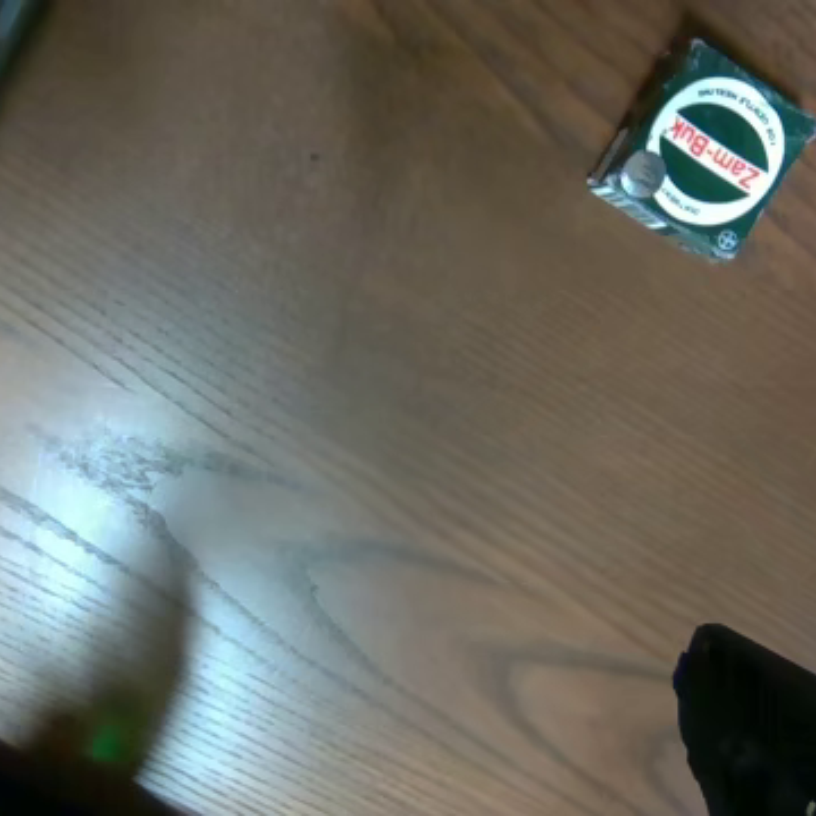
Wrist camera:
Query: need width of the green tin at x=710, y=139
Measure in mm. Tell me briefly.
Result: For the green tin at x=710, y=139, the width is 65mm.
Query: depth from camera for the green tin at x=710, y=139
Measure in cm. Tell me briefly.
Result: Along the camera's viewing axis, the green tin at x=710, y=139 is 28.6cm out.
